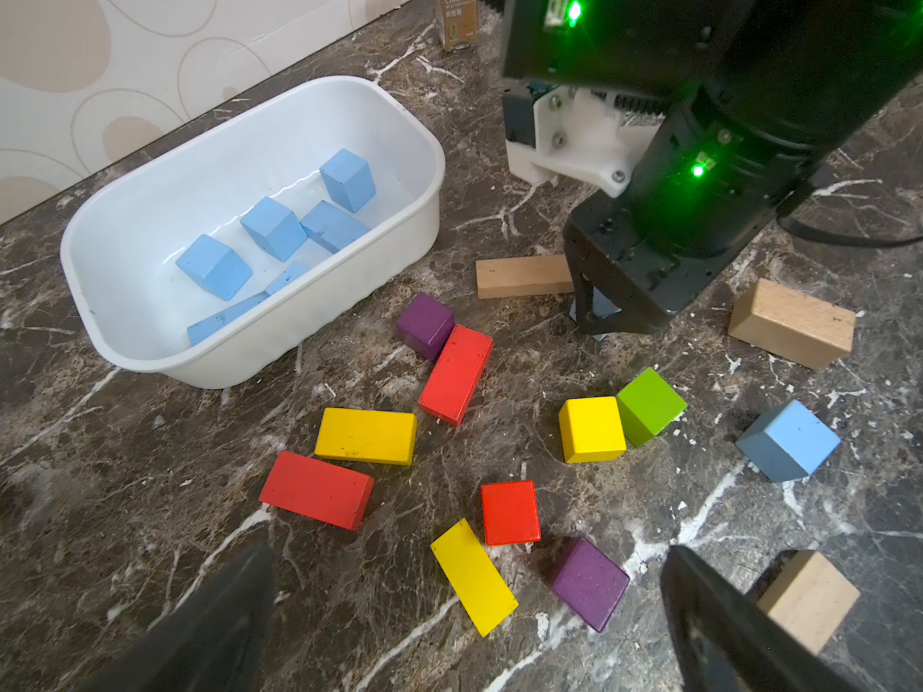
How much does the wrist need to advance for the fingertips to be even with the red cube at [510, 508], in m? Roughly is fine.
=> 0.09 meters.
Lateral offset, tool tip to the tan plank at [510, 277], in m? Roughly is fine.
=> 0.03 meters to the right.
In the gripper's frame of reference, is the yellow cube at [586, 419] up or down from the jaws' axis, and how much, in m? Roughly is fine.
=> 0.05 meters down.
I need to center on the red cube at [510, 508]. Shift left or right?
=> Right.
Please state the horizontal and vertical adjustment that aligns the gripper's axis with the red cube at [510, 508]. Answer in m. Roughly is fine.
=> 0.02 meters to the right, 0.08 meters down.
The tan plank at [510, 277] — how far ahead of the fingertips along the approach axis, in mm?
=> 217 millimeters.
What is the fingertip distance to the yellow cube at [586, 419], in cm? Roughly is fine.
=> 15 centimeters.
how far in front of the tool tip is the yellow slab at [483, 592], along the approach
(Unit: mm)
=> 67 millimeters.
